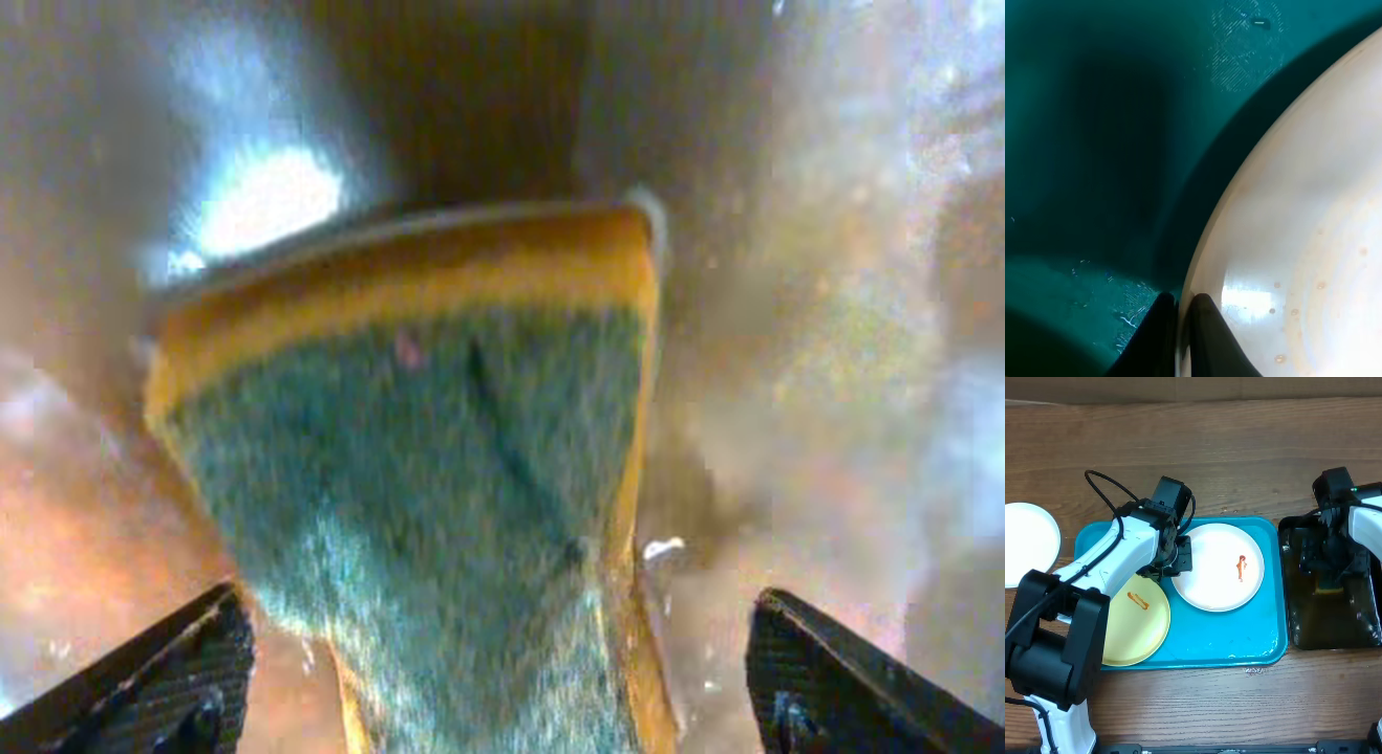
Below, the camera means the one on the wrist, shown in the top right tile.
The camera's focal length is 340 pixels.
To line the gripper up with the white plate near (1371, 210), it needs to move 2.2 inches right.
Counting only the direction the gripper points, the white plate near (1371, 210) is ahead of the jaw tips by 0.6 inches.
